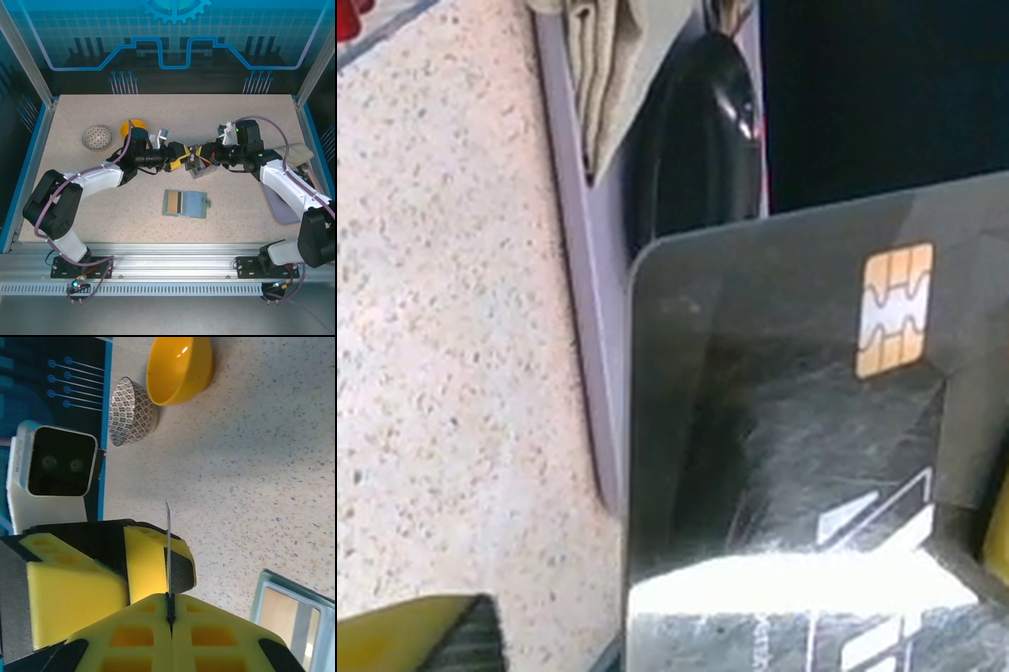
viewer distance to point (968, 650): 117mm
viewer distance to point (352, 171): 311mm
viewer distance to point (469, 111): 360mm
viewer distance to point (673, 66): 477mm
viewer distance to point (619, 27): 372mm
viewer distance to point (338, 163): 305mm
